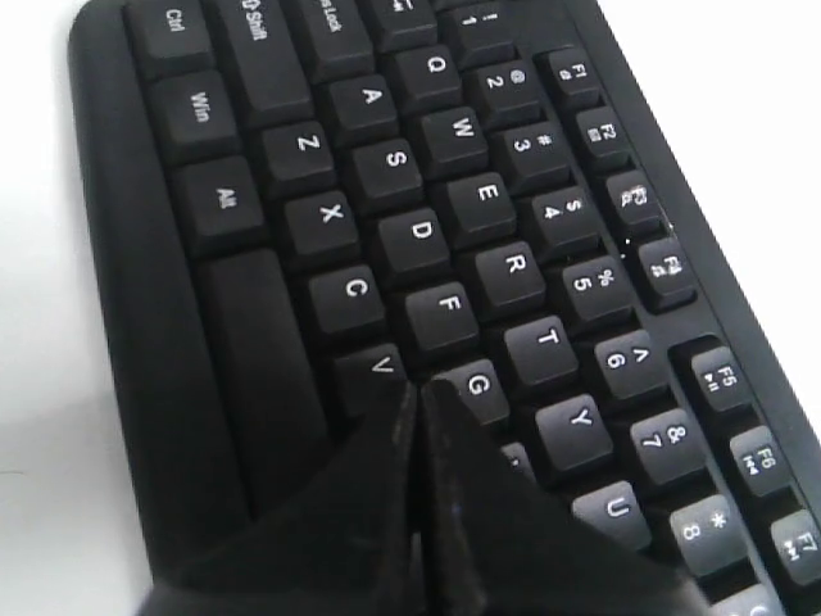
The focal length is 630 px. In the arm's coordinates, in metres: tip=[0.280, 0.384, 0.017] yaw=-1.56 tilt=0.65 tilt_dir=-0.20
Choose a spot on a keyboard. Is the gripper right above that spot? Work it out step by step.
Keyboard: pixel (423, 231)
Where the gripper would land: (407, 460)
Offset right in the image ~ 0.004 m
Offset up in the image ~ 0.052 m
Image right, in the arm's axes = (cos(yaw), sin(yaw)) = (cos(-1.56), sin(-1.56)) = (0.011, -1.000)
Image up, in the arm's axes = (-sin(yaw), cos(yaw)) = (1.000, 0.011)
Move = offset right * image right + offset up * image up = 0.004 * (0.011, -1.000) + 0.052 * (1.000, 0.011) = (0.052, -0.003) m
Goal = tip + move = (0.280, 0.384) + (0.052, -0.003) = (0.332, 0.381) m
Length of the move = sqrt(0.052**2 + (-0.003)**2) = 0.052 m
Lined up (within 0.02 m)? 0.052 >= 0.02, so no
